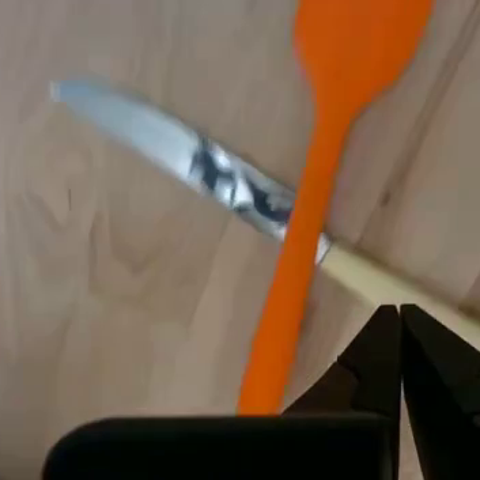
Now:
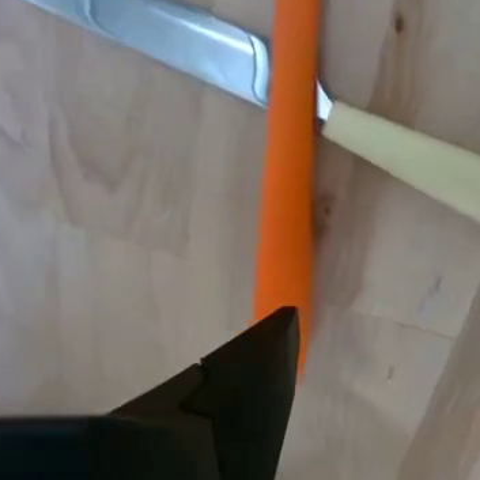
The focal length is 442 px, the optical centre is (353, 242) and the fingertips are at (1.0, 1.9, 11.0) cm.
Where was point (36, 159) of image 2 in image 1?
[74, 239]
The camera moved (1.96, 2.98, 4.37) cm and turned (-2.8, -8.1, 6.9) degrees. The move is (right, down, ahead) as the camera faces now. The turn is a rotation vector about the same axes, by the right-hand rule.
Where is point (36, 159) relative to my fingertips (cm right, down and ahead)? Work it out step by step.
In image 1: (74, 239)
Lens distortion: small
Without the rotation = (74, 239) rotated by (2.8, 8.1, -6.9) degrees = (155, 246)
Disparity in x = 155 − 36 = 119 px
Pixels from centre = 155 − 353 = -198 px
Depth = (focal length × move right − pixels from centre × move ahead) ÷ disparity = (442 × 1.96 − (-198) × 4.37) ÷ 119 = (866.32 − (-865.26)) ÷ 119 = 1731.58 ÷ 119 = 14.6 cm
Right of the camera ≈ -10.7 cm
Down from the camera ≈ -2.8 cm
From the fingertips = (right, down, depth) − fingertips = (-10.7, -2.8, 14.6) − (1.0, 1.9, 11.0) = (-11.7, -4.7, 3.6) cm
Between the fingers? no
